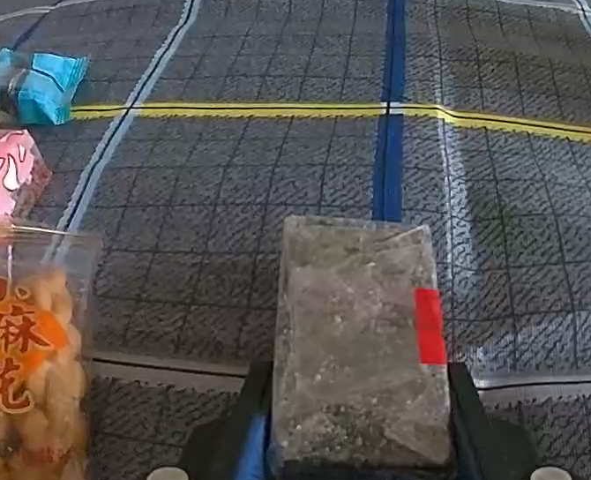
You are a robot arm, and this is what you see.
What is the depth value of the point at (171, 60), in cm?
Maybe 23.2 centimetres.
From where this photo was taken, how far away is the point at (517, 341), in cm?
I'd say 12.8 centimetres.
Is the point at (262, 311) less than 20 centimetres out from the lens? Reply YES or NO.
YES
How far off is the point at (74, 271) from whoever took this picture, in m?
0.153 metres or so.
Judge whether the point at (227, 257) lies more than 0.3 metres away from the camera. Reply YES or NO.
NO
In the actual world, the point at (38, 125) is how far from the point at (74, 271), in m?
Best guess: 0.094 metres.
